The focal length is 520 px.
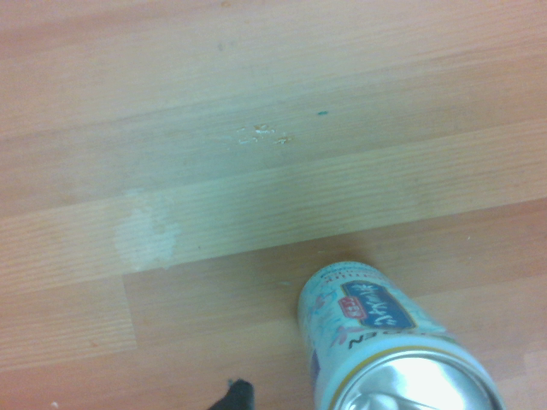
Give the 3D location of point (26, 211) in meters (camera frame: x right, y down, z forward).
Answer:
(-0.138, 0.006, 0.290)

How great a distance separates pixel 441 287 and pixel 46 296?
22.2cm

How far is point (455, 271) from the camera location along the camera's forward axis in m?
0.29

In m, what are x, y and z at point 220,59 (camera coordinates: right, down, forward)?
(-0.030, -0.078, 0.288)

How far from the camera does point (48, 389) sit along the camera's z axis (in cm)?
29.6

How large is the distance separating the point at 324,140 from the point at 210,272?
0.323 ft

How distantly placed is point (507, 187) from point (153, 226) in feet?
0.66

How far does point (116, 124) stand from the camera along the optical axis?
28.9 cm

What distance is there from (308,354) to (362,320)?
34 millimetres

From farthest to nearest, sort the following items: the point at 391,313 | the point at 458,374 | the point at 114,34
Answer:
1. the point at 114,34
2. the point at 391,313
3. the point at 458,374

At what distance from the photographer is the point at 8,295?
29.3 centimetres

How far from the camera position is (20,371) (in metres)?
0.29

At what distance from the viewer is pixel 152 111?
0.29 meters

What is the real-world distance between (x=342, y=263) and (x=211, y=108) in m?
0.11

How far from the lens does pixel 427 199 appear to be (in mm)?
293

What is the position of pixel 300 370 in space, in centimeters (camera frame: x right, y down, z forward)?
(1.5, 9.8, 29.7)

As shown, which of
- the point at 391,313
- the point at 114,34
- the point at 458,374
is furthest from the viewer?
the point at 114,34

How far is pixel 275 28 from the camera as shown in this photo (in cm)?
28.8

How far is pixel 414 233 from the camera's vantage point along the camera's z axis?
29.3cm

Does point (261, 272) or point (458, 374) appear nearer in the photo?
point (458, 374)

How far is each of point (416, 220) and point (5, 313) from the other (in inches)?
9.31

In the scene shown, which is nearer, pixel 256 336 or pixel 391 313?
pixel 391 313

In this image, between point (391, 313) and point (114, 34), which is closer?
point (391, 313)
